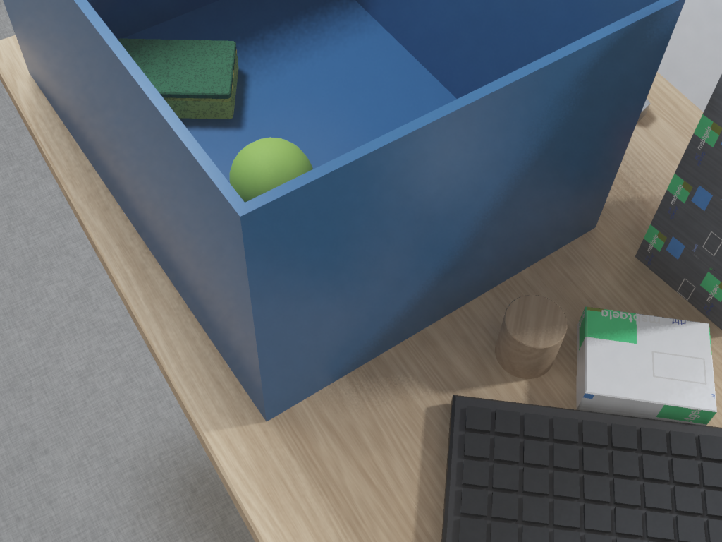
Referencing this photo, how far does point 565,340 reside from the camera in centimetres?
64.5

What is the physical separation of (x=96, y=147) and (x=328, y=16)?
27.6cm

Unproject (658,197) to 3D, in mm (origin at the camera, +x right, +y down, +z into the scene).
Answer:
(240, -59, 725)

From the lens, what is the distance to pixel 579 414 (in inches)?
23.46

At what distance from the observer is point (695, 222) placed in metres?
0.618

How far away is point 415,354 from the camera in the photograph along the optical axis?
634mm

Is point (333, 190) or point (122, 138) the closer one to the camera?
point (333, 190)

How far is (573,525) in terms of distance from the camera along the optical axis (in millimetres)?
549

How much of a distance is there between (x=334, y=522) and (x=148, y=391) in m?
0.806

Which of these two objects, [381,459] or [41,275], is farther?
[41,275]

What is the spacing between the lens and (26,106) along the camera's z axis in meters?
0.762

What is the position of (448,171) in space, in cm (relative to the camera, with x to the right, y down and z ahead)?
(4.9, -5.6, 50.6)

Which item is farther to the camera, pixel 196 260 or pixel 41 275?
pixel 41 275

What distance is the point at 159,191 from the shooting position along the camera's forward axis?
0.549 metres

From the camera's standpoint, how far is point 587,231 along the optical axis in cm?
70.1

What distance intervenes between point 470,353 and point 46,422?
0.846 m

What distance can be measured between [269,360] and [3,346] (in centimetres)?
94.2

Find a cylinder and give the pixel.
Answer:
(530,336)
